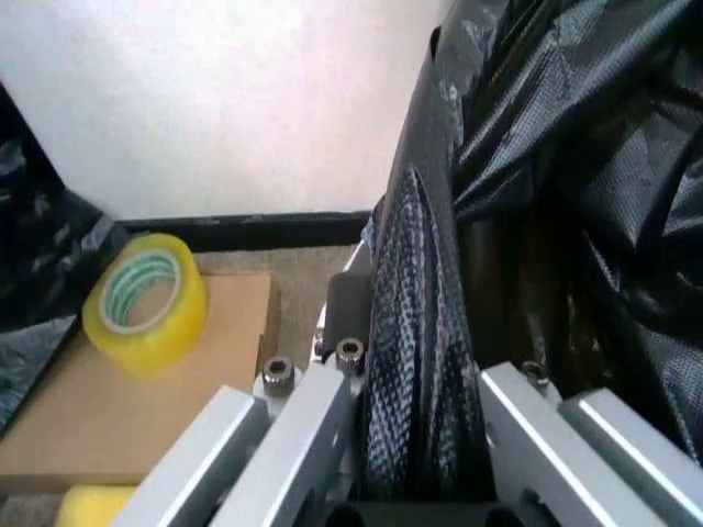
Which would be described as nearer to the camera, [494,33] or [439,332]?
[439,332]

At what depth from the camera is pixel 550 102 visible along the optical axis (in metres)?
0.12

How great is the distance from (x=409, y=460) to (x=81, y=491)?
40.7cm

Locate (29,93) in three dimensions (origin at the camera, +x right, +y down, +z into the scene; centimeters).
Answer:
(-36.3, -14.4, 39.5)

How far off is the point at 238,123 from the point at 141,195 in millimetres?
178

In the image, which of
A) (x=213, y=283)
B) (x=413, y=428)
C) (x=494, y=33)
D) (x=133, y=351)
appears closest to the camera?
(x=413, y=428)

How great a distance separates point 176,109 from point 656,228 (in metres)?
0.44

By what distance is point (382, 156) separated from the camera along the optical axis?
45.8 centimetres

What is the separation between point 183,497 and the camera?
0.202 feet

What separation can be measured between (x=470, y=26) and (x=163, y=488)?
120mm

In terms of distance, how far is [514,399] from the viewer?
77 millimetres

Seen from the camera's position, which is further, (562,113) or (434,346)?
(562,113)

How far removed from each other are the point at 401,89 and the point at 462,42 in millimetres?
311

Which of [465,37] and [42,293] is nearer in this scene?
[465,37]

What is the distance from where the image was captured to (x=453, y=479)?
84 mm

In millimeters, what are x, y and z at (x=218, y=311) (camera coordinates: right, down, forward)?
(-161, 42, 428)

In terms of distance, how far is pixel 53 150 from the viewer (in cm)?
43.9

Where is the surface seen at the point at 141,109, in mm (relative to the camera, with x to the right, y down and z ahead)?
(-244, -135, 409)

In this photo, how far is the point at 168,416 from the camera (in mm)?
367

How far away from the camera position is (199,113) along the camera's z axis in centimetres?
41.5

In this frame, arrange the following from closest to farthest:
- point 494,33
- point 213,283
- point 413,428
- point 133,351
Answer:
point 413,428 < point 494,33 < point 133,351 < point 213,283

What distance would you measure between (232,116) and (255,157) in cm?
4.9

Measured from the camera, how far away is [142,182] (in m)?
0.47
